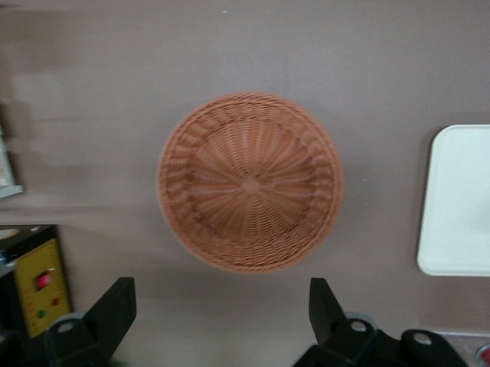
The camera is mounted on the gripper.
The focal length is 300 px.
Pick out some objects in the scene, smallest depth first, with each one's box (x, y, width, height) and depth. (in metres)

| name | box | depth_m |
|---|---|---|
| yellow black control box | [0, 225, 72, 113] | 0.500 |
| brown wicker basket | [158, 93, 185, 180] | 0.510 |
| white plastic tray | [418, 125, 72, 151] | 0.515 |

